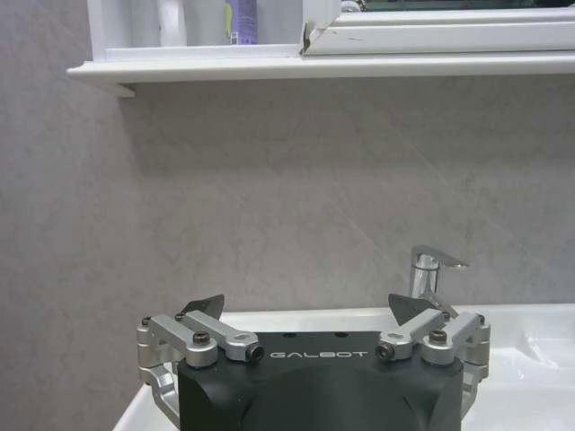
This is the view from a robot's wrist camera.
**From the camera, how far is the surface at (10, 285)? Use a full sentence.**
Looking through the camera, the surface at (10, 285) is about 24.2 inches away.

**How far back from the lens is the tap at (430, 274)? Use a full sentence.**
The tap at (430, 274) is at a depth of 20.2 inches.

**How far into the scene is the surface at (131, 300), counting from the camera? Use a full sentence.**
The surface at (131, 300) lies at roughly 24.2 inches from the camera.

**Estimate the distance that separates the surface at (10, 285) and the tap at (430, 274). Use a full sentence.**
The distance of the surface at (10, 285) from the tap at (430, 274) is about 27.6 inches.

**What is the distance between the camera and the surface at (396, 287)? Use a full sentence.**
The distance from the camera to the surface at (396, 287) comes out to 24.1 inches.

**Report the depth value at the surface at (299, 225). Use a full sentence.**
As far as I can tell, the surface at (299, 225) is 23.4 inches from the camera.

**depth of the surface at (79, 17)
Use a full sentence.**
The range from the camera to the surface at (79, 17) is 21.6 inches.

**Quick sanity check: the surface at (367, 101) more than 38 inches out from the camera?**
nope

